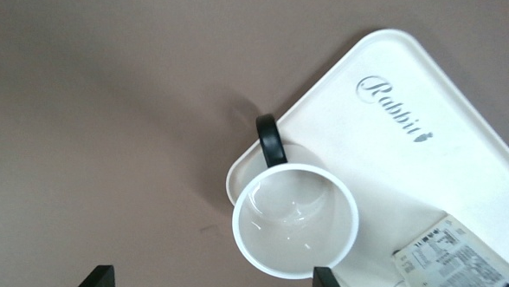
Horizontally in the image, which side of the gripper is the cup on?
right

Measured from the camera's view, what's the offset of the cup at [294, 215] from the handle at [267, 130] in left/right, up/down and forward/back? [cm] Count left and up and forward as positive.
[-3.7, -7.9, +9.3]

